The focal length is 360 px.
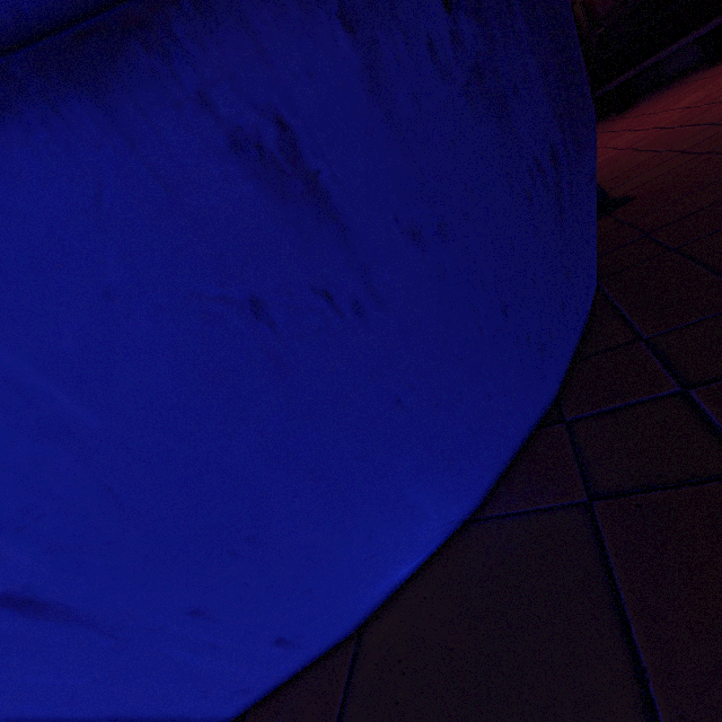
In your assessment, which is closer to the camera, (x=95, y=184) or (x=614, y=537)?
(x=95, y=184)

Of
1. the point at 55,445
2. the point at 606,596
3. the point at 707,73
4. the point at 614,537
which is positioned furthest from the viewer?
the point at 707,73

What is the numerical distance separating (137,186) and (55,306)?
10.0 inches

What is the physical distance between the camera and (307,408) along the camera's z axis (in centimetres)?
87

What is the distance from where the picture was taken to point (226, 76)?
2.19 ft

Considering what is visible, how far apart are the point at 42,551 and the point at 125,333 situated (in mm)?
479

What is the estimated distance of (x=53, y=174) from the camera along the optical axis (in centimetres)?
60

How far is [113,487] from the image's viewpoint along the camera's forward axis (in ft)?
2.38

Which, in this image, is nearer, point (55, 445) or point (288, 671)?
point (55, 445)

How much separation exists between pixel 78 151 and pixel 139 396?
1.43ft

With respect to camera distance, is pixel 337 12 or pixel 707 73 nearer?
pixel 337 12

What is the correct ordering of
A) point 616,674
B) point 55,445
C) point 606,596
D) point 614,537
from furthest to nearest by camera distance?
point 614,537, point 606,596, point 616,674, point 55,445

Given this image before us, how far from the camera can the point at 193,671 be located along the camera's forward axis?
1.06 meters

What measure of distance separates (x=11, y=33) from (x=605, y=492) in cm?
185

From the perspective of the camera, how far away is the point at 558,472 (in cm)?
145

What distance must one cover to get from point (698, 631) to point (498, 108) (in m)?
1.46

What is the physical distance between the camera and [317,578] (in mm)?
1092

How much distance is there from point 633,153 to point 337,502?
19.7ft

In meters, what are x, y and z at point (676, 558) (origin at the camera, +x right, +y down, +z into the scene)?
(0.88, 0.55, 1.01)

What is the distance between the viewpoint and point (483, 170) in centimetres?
103

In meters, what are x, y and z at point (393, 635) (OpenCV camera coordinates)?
(0.11, 0.98, 1.28)

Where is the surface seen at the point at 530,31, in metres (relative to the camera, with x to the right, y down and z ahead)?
(0.55, -1.08, 1.18)

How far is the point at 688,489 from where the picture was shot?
113 centimetres
